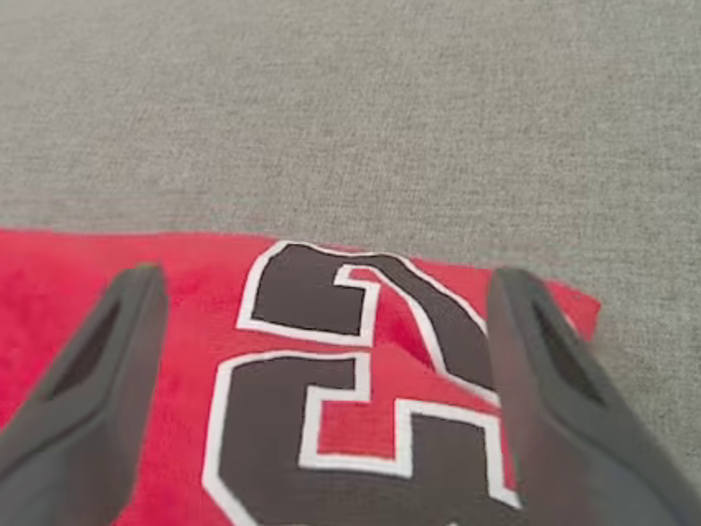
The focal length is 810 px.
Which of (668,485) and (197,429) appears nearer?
(668,485)

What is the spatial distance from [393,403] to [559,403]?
7.4 cm

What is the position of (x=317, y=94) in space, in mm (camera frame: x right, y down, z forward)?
(-12, -62, 295)

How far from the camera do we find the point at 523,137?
0.266 meters

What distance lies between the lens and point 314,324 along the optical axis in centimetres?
17.5

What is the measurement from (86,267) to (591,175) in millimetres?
151

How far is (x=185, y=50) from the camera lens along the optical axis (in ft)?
1.087

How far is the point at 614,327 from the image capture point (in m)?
0.221

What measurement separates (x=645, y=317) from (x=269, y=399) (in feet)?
0.367

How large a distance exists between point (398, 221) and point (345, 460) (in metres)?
0.113

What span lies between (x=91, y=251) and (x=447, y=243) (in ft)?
0.339

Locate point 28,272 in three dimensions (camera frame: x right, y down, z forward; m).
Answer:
(-0.076, 0.002, 0.193)

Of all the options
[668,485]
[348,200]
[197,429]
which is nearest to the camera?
[668,485]

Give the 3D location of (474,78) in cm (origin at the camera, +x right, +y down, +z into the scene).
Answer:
(4.4, -6.6, 28.9)

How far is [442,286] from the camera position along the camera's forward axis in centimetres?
19.5

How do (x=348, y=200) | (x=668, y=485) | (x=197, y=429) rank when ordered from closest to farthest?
(x=668, y=485) < (x=197, y=429) < (x=348, y=200)

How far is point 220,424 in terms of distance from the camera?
0.157m

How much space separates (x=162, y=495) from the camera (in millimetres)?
154

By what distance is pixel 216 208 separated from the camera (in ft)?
0.878

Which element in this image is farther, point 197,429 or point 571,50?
point 571,50

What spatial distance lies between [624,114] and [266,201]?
0.120 m

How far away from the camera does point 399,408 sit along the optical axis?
0.523 ft
